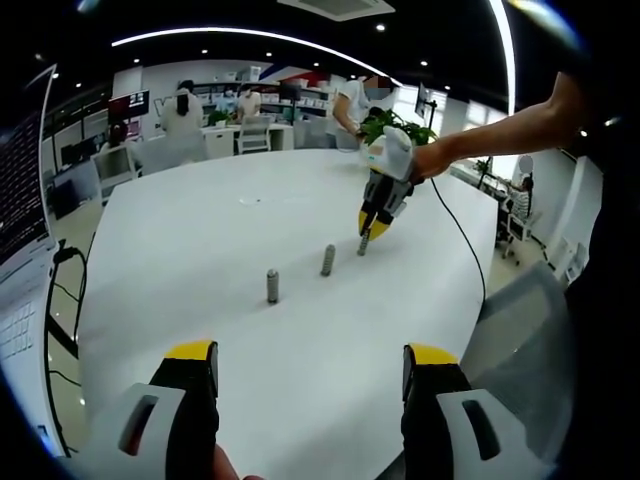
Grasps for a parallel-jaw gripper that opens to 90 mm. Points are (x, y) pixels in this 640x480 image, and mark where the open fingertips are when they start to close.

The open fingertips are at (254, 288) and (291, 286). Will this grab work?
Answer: Yes

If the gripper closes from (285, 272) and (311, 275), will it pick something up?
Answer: No

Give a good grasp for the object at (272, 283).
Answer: [[256, 278], [290, 299]]

